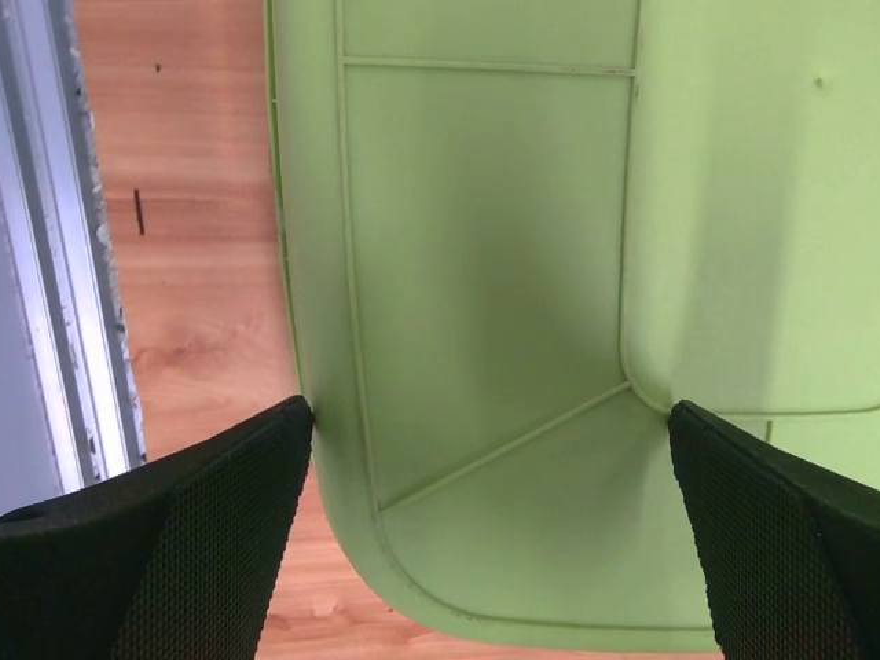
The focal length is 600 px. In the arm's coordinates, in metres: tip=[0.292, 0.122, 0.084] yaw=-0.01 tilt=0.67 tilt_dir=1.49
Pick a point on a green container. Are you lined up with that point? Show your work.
Green container: pixel (653, 202)
Spot straight below the gripper: (488, 409)
Offset right in the image ≈ 0.036 m
Offset up in the image ≈ 0.052 m
Image right, in the arm's axes = (cos(yaw), sin(yaw)) = (cos(-0.01), sin(-0.01)) = (1.000, -0.010)
Image up, in the arm's axes = (-sin(yaw), cos(yaw)) = (0.010, 1.000)
Move = offset right × image right + offset up × image up = 0.036 × (1.000, -0.010) + 0.052 × (0.010, 1.000) = (0.037, 0.052) m
Target = tip + move = (0.292, 0.122) + (0.037, 0.052) = (0.329, 0.174) m
Distance to move = √(0.037² + 0.052²) = 0.064 m
Lined up (within 0.02 m)? 0.064 ≥ 0.02, so no
